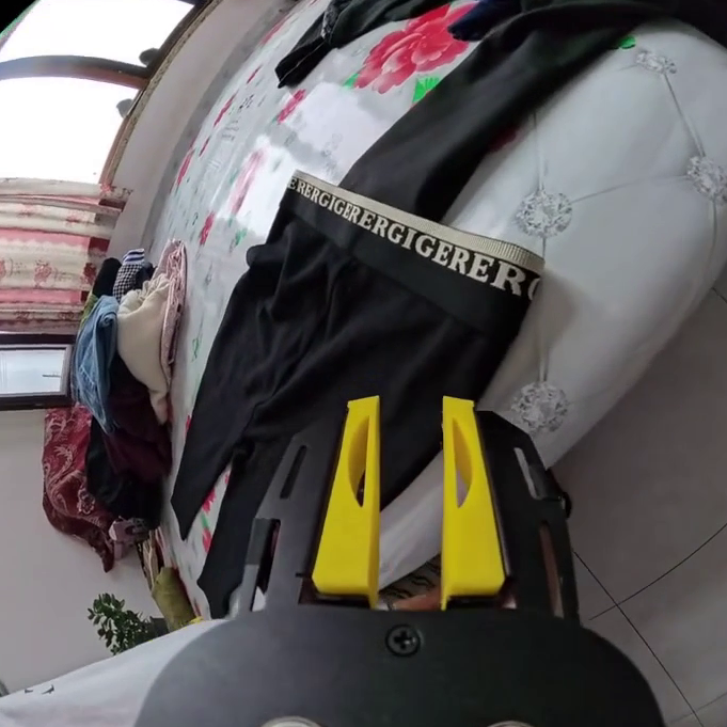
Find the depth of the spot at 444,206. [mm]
238 mm or so.

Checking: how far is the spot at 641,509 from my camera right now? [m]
About 0.657 m from the camera.

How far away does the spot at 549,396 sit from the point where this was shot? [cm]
17.3 cm or so.

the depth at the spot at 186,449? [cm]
Estimated at 65.8 cm.

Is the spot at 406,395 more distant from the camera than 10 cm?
yes

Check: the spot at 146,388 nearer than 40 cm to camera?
no

